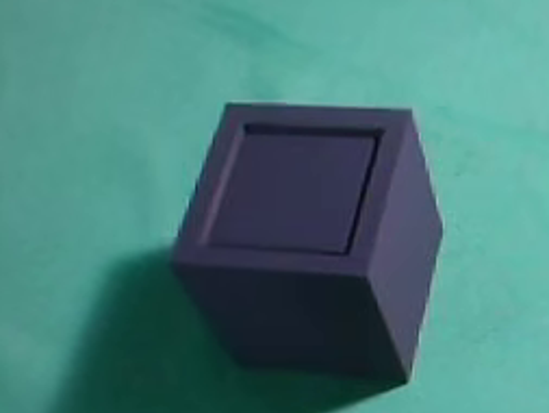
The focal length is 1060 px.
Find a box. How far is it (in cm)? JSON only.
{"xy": [300, 316], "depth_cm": 42.4}
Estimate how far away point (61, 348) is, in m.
0.498
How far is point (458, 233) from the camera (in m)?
0.494
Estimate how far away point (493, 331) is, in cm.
46.4
